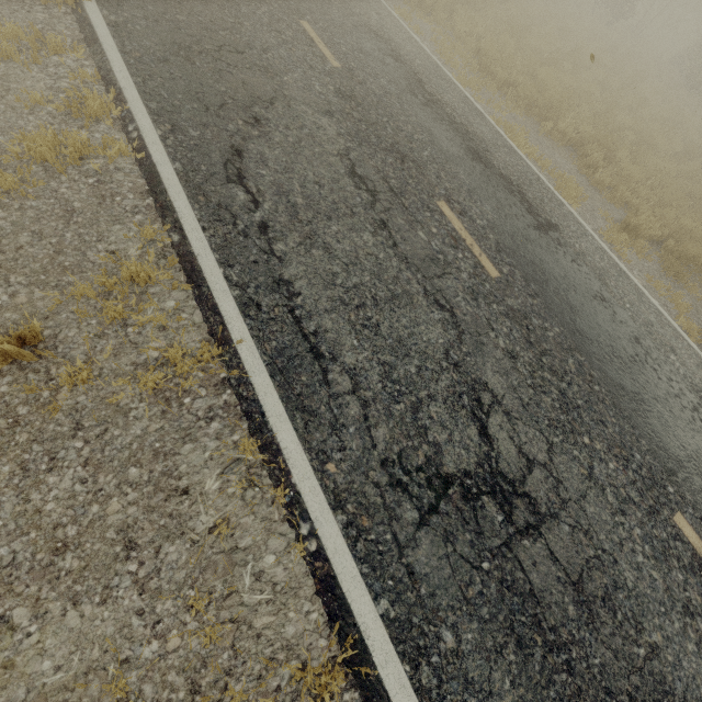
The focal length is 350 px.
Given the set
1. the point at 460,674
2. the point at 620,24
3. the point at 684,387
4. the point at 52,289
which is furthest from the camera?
the point at 620,24

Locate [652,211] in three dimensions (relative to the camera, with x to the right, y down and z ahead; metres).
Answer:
(7.41, -3.44, 8.64)

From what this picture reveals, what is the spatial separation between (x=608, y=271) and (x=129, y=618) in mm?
8016

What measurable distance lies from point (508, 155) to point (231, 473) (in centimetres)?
800

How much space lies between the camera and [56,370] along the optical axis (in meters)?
2.88

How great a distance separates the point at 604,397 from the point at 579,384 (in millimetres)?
404

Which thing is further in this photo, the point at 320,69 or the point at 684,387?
the point at 320,69

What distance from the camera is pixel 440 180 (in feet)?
18.9

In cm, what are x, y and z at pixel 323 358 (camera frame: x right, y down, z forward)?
(-28, 7, 353)

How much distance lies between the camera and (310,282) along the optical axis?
154 inches

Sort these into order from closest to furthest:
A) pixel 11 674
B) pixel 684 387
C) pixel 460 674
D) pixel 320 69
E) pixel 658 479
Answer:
pixel 11 674
pixel 460 674
pixel 658 479
pixel 684 387
pixel 320 69

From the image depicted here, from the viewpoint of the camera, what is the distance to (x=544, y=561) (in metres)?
3.23

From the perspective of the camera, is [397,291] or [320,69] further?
[320,69]

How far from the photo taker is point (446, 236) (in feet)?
16.7

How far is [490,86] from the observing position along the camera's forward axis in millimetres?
9289

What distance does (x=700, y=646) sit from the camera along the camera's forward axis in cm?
331

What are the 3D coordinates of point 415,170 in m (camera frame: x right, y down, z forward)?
(1.03, -2.90, 5.64)

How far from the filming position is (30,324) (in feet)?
9.76

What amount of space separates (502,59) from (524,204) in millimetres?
6398

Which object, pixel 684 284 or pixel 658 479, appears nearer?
pixel 658 479

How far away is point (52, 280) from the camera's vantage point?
10.5 feet

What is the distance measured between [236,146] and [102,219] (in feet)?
6.36

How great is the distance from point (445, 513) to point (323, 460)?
1216 mm
